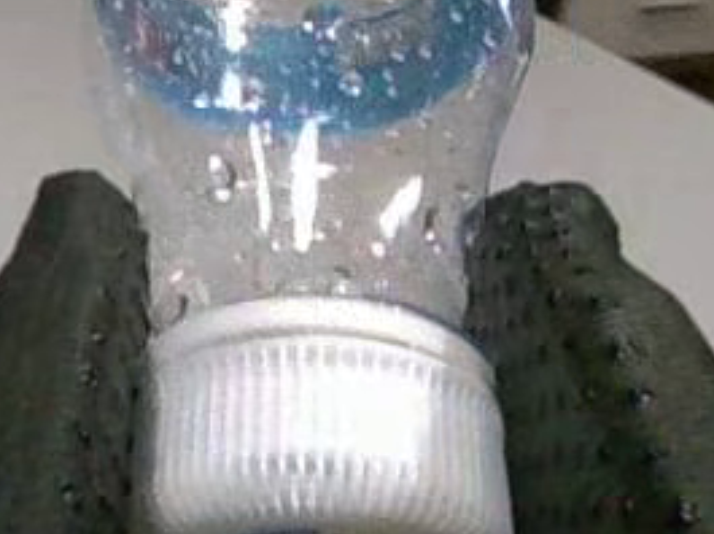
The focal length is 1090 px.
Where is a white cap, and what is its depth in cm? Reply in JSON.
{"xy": [324, 476], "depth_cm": 7.4}
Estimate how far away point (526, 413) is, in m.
0.08
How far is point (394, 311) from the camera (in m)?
0.08
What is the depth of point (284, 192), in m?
0.10
